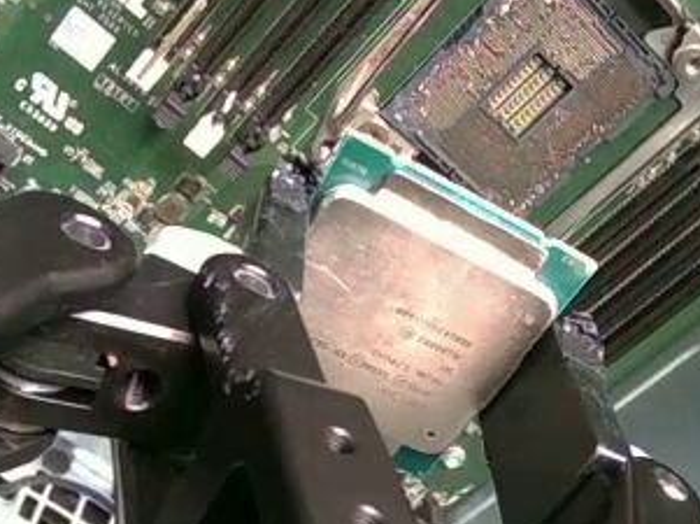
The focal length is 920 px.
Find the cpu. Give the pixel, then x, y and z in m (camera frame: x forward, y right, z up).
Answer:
(426,324), at (0.148, 0.012, -0.010)

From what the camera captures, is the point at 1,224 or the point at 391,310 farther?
the point at 391,310

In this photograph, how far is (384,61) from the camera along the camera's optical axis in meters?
0.222

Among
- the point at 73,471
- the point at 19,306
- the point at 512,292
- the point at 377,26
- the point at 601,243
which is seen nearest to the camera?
the point at 19,306

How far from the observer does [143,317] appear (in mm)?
111

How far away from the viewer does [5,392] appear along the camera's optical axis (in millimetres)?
105

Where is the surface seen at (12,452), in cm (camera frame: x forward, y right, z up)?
(11.0, -4.1, -2.3)

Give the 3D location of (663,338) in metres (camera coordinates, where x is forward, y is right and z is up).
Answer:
(0.279, 0.096, -0.024)

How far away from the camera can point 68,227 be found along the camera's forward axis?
4.20 inches

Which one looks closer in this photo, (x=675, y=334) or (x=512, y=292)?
(x=512, y=292)

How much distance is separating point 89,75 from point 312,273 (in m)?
0.130

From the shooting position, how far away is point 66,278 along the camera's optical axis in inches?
3.91

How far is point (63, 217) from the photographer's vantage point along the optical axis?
10.8cm

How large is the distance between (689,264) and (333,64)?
4.63 inches

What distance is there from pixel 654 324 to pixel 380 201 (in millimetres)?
156

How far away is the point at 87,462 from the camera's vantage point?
1.016 feet

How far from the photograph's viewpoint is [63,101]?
25.1 cm
